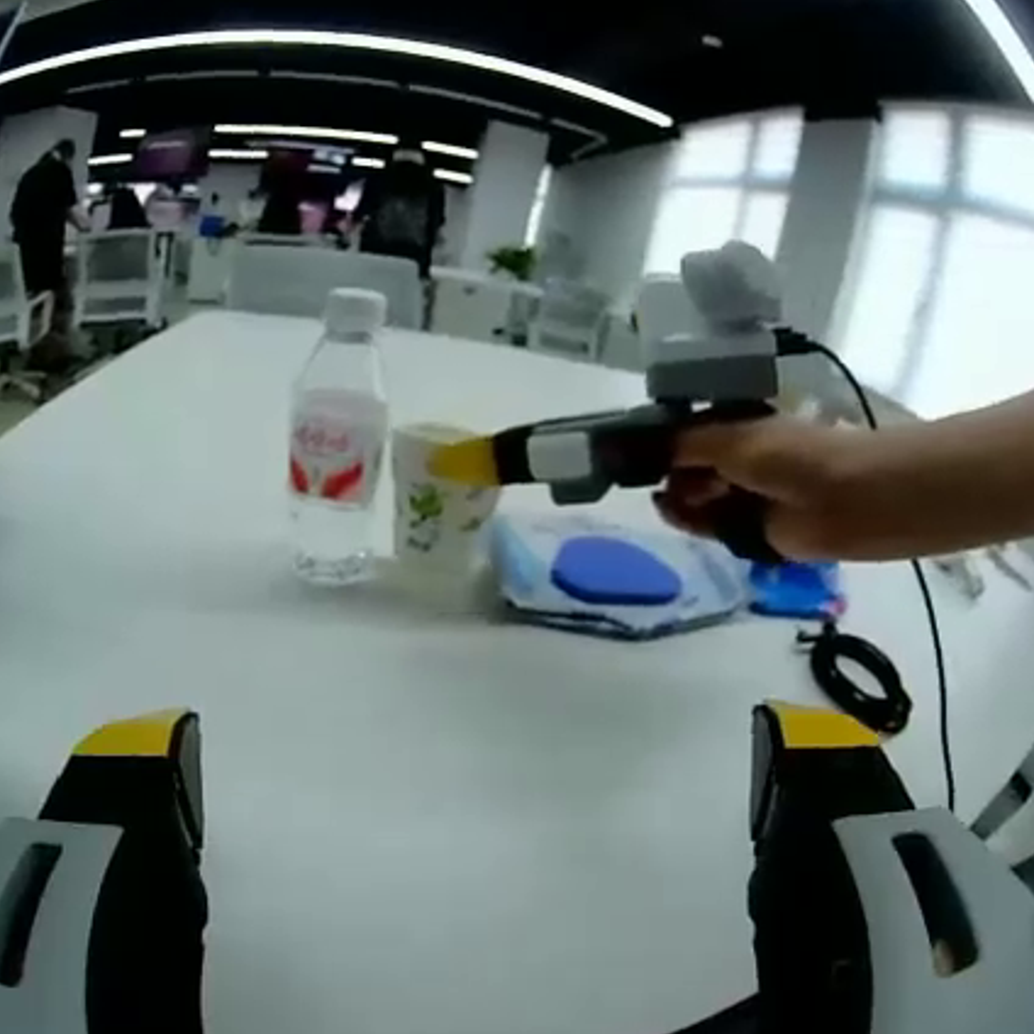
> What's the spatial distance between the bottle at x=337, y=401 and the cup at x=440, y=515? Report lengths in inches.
My estimate is 3.6in.
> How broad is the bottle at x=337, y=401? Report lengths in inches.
Close to 2.1in.
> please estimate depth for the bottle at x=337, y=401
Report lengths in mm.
Maybe 262mm.
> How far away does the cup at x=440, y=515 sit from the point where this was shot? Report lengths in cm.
The depth is 30.6cm.
